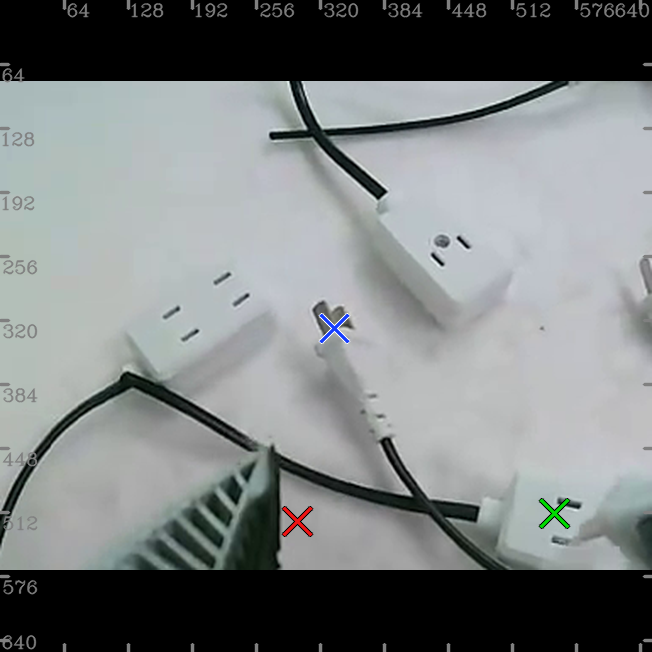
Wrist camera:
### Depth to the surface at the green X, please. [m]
0.228 metres from the camera.

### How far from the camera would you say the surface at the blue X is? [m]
0.266 metres from the camera.

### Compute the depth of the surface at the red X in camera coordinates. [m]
Roughly 0.250 metres.

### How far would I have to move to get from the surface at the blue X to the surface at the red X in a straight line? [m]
It's about 0.066 metres.

